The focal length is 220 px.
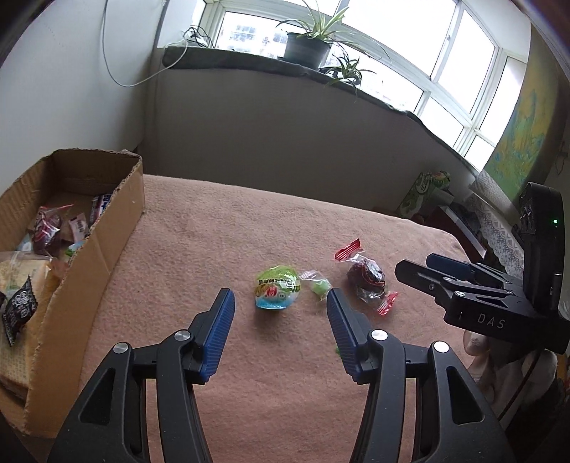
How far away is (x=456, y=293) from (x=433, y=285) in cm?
3.2

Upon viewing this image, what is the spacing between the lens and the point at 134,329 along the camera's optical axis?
5.07 inches

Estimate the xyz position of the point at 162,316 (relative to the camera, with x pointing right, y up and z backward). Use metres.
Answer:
(-0.092, -0.062, -0.146)

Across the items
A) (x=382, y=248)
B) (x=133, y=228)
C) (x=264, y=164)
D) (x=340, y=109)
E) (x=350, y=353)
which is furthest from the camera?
(x=264, y=164)

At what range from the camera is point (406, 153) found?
74.1 centimetres

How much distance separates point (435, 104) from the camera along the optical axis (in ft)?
4.041

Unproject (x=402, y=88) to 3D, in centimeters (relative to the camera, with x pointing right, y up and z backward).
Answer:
(91.4, 111.8, -117.6)

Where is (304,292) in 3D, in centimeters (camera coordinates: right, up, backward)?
(2.3, -5.3, -20.4)

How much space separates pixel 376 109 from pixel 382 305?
0.687 m

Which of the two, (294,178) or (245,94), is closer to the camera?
(245,94)

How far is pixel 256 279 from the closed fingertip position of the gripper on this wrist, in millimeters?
72

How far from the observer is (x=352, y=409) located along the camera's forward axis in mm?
129

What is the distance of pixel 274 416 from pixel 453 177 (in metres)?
1.235

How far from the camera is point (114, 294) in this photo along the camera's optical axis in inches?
5.50

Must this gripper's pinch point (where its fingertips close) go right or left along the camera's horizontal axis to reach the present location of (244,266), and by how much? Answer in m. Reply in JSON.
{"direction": "left", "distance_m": 0.034}

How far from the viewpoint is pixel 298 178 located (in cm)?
77.6

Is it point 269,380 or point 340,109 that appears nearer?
point 269,380

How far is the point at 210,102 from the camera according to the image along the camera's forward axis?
542 mm

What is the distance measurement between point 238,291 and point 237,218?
0.093m

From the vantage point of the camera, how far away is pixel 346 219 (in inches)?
12.29

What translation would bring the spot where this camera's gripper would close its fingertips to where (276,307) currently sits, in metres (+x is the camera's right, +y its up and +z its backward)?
(-0.003, -0.020, -0.033)

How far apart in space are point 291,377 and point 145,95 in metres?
0.761

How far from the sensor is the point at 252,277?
0.198 m

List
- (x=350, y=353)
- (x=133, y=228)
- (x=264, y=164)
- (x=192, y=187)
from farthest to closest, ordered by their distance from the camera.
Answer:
(x=264, y=164)
(x=192, y=187)
(x=133, y=228)
(x=350, y=353)

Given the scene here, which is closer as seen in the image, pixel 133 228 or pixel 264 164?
pixel 133 228

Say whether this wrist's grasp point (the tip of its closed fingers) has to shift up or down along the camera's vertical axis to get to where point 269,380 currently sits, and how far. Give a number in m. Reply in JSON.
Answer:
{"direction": "down", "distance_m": 0.071}

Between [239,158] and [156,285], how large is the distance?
61.0 cm
